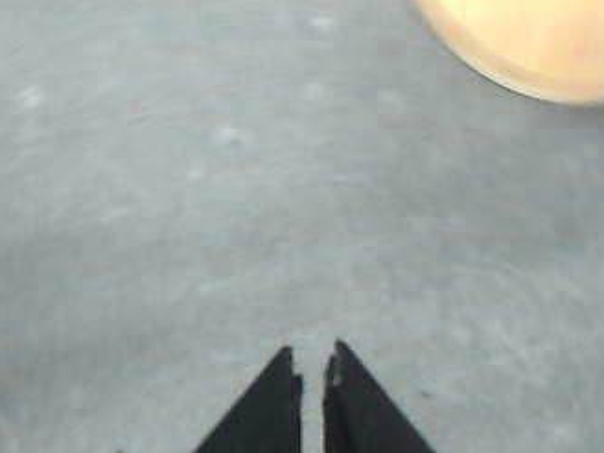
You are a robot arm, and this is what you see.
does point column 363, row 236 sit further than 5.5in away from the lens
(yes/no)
yes
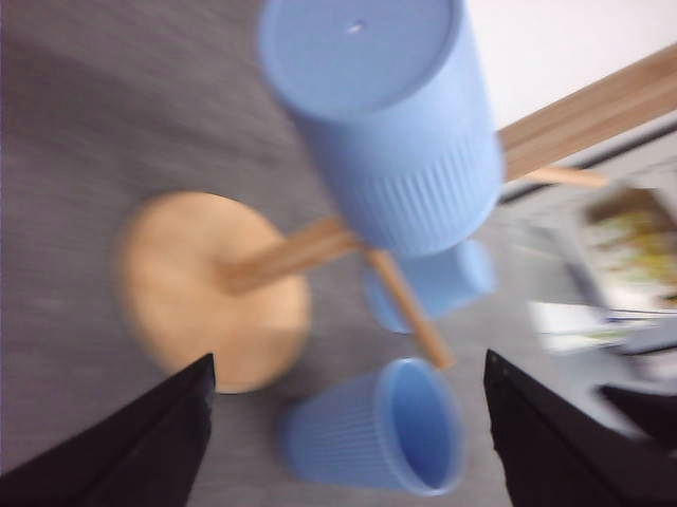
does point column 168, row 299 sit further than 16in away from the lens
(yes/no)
no
